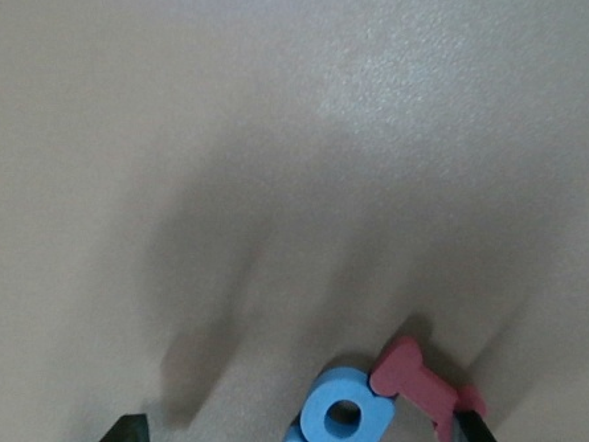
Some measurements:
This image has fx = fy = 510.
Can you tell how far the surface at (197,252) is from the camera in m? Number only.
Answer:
0.154
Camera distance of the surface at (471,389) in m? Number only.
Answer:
0.142
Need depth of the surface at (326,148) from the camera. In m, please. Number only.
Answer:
0.146
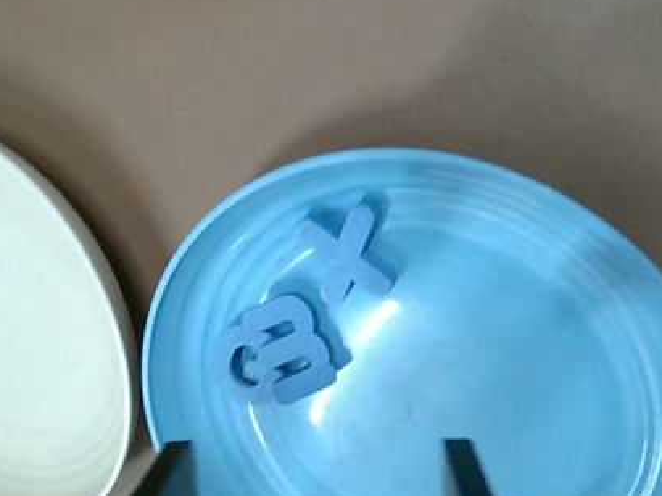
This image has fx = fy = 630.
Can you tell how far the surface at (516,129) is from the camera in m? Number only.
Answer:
0.192
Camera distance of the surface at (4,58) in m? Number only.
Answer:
0.258
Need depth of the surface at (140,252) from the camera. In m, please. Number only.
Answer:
0.261
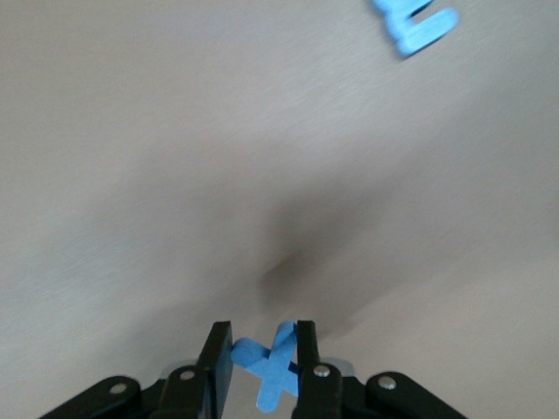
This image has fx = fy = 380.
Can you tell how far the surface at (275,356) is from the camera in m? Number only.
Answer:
0.142
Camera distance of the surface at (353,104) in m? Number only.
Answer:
0.164
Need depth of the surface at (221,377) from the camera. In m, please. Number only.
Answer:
0.136
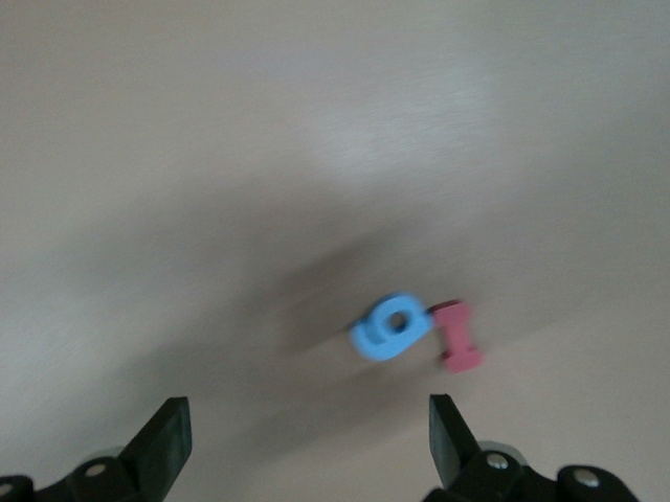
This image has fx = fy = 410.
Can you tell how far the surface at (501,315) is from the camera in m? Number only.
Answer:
0.192
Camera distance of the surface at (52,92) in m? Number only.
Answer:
0.174
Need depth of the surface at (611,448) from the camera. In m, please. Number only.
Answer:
0.202
